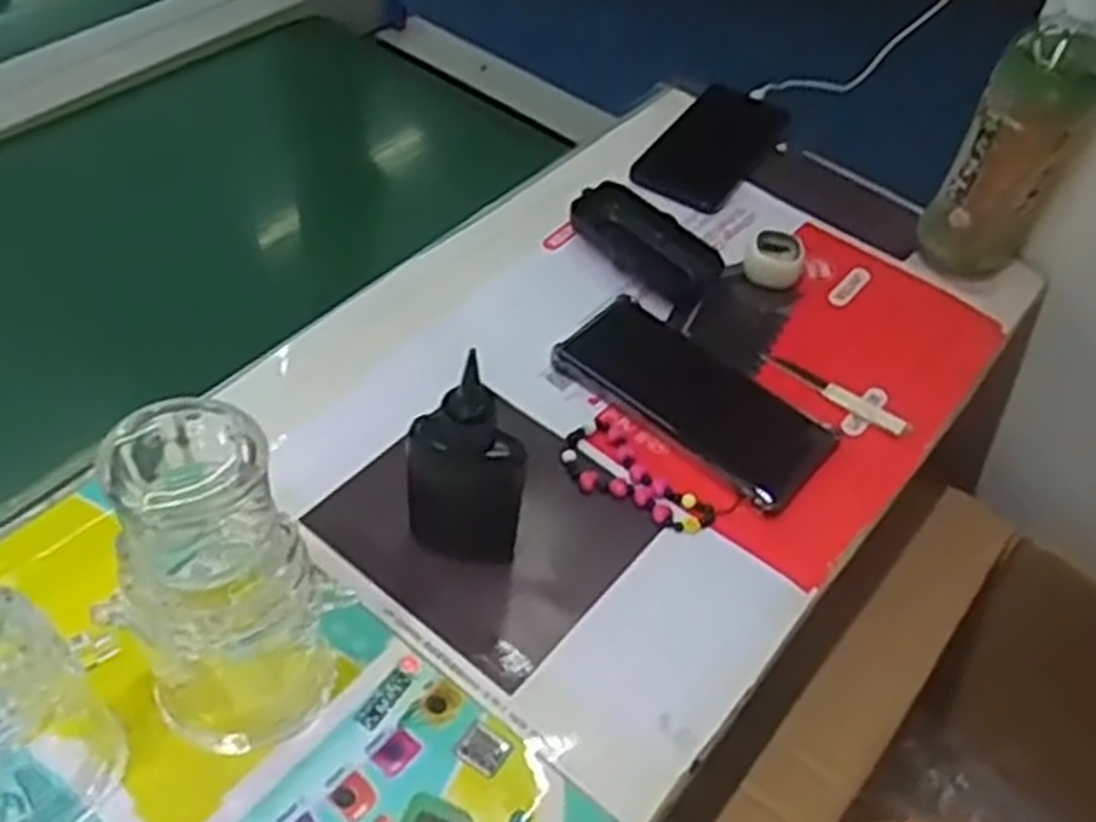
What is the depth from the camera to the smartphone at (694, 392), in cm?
59.6
